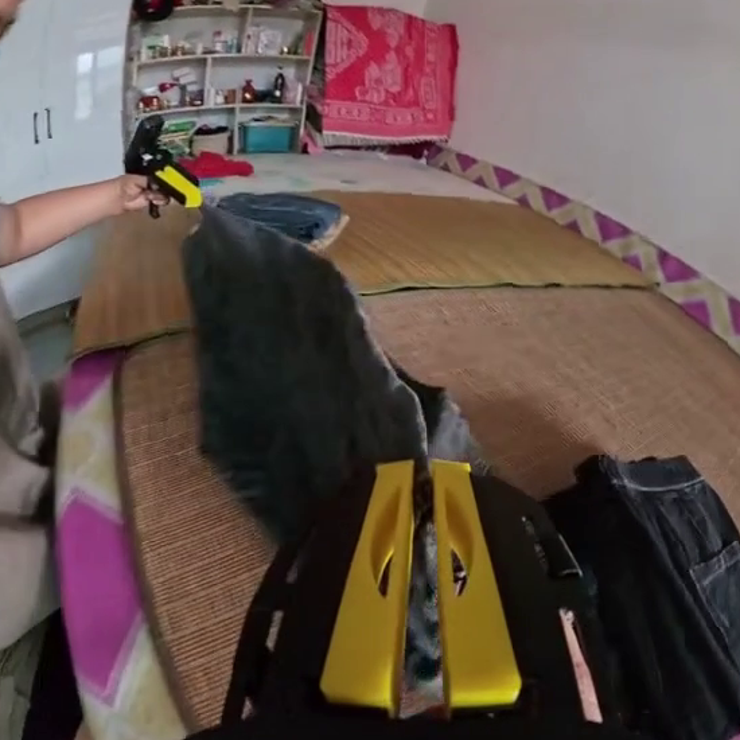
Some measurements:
The surface at (620, 432) or the surface at (720, 643), which one's closer?
A) the surface at (620, 432) B) the surface at (720, 643)
B) the surface at (720, 643)
Distance from camera to the surface at (635, 390): does it exceed 190 cm?
A) No B) Yes
A) No
Along the viewing direction, how far away is the surface at (678, 440)?
A) 33.2 cm B) 20.1 cm C) 90.0 cm D) 54.6 cm
C) 90.0 cm
Tell me the distance between the surface at (349, 214) and the surface at (620, 432).
A) 352.7 cm B) 172.3 cm
B) 172.3 cm
How far is it from the surface at (720, 643) over to the surface at (635, 390)?
A) 90.2 cm B) 137.9 cm
A) 90.2 cm
please estimate depth for the surface at (669, 198)
A) 210.7 cm B) 340.5 cm
A) 210.7 cm
In this image, is the surface at (505, 166) over 500 cm away from the camera?
A) Yes B) No
B) No
From this vantage point, how far off is the surface at (349, 214)?
A) 113.5 cm B) 204.5 cm
B) 204.5 cm
